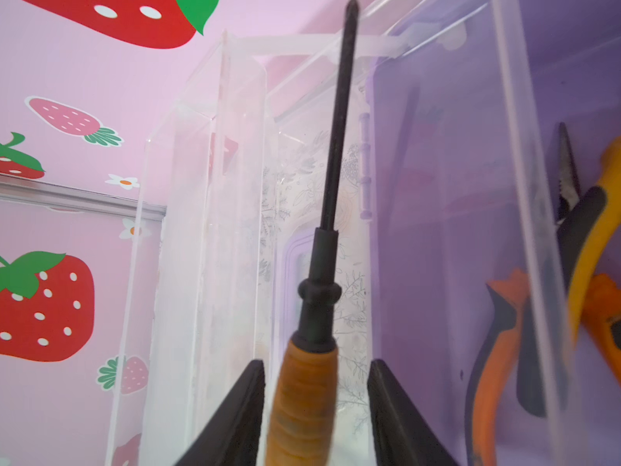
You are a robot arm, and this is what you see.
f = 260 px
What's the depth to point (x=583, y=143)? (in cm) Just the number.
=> 12
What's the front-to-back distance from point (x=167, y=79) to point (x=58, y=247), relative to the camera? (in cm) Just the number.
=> 23
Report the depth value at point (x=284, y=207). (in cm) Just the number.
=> 28
